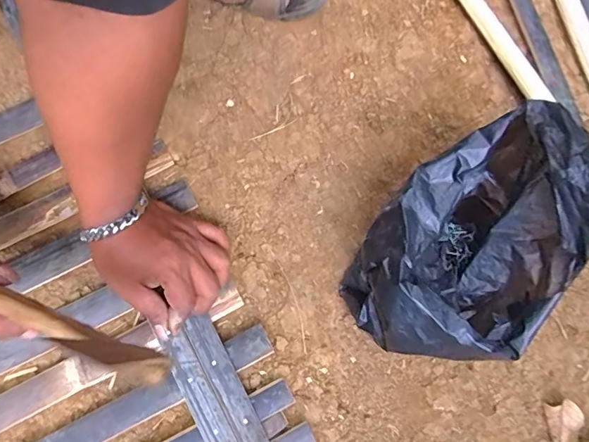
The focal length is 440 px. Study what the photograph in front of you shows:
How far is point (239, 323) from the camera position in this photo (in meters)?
0.455

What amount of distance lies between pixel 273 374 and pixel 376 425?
0.117m

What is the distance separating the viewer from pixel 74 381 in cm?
40.4

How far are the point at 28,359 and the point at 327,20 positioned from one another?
478mm

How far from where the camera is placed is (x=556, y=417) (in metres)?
0.454

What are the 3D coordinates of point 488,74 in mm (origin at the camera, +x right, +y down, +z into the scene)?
(214, -162, 508)

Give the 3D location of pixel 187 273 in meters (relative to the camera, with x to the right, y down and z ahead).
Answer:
(-0.096, 0.047, 0.388)

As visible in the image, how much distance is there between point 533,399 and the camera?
1.520 feet

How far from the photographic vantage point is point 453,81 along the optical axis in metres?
0.509

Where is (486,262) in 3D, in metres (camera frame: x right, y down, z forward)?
(0.177, 0.039, 0.425)

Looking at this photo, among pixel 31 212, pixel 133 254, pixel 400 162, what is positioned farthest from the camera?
pixel 400 162

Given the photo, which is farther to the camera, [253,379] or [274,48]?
[274,48]

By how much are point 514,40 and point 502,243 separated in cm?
24.7

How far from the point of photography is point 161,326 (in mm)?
407

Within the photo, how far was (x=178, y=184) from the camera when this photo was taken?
1.533 ft

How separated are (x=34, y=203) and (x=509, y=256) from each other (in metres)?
0.464

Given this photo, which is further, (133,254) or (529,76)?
(529,76)

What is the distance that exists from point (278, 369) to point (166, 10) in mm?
343

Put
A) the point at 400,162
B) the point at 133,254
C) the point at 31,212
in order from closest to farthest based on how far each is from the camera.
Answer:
the point at 133,254, the point at 31,212, the point at 400,162

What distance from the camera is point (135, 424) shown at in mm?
411

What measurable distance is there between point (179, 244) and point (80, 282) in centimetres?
13.2

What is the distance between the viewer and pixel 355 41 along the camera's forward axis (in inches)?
20.19

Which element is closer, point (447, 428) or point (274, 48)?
point (447, 428)
